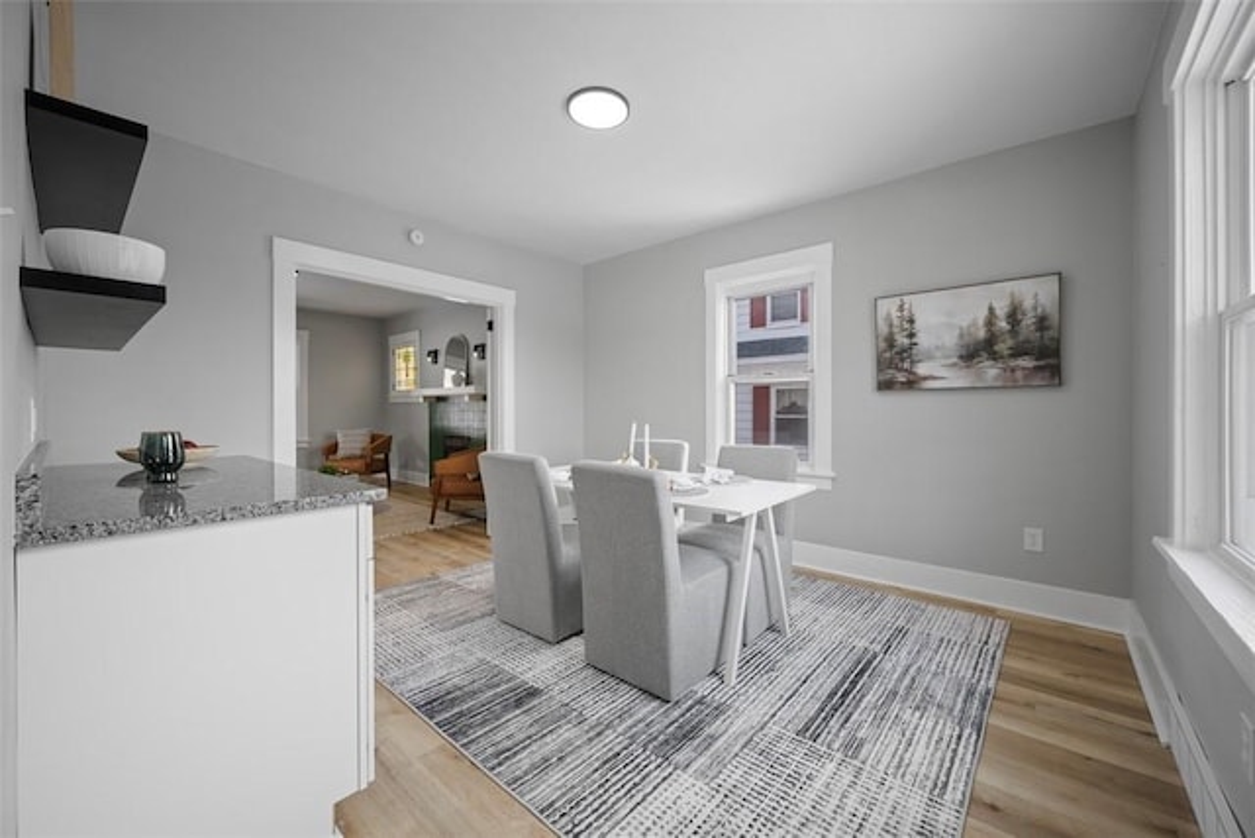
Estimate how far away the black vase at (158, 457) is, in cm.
140.5
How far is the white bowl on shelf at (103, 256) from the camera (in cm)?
108.5
